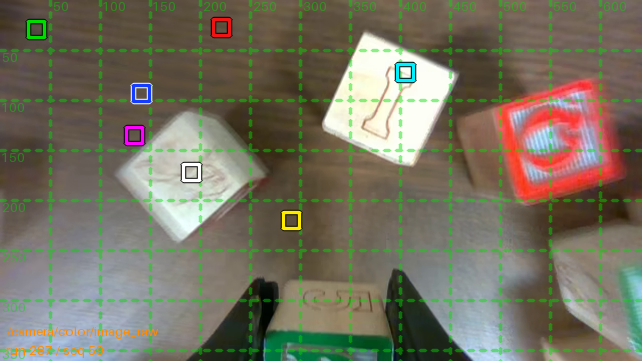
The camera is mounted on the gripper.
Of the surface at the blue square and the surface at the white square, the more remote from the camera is the surface at the blue square.
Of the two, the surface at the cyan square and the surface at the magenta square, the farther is the surface at the magenta square.
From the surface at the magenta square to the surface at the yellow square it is 2.9 inches.
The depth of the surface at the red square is 5.2 inches.
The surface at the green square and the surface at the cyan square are 6.0 inches apart.
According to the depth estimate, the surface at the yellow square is 5.3 inches from the camera.
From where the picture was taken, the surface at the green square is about 5.3 inches away.
